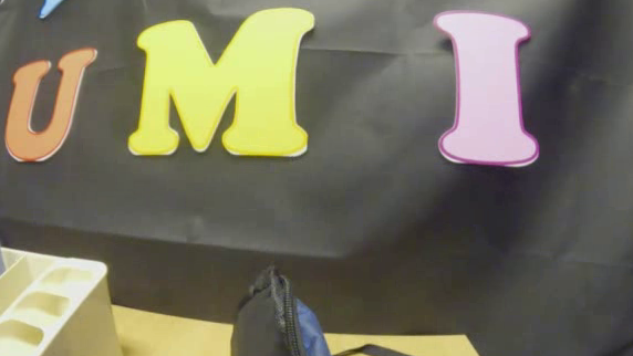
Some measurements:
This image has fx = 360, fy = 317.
Input: What's the straight distance from the spot at pixel (548, 149) over to the spot at pixel (173, 114) in centimetres?
Output: 64.9 cm
Input: What's the distance from my viewpoint to the spot at pixel (244, 90) in centimetres?
Output: 60.9 cm
Input: How far does the spot at pixel (449, 100) lie from the point of view of this shot in centimetres?
Output: 52.9 cm
Input: Which is at less depth: the spot at pixel (548, 149) or the spot at pixel (200, 201)?
Output: the spot at pixel (548, 149)
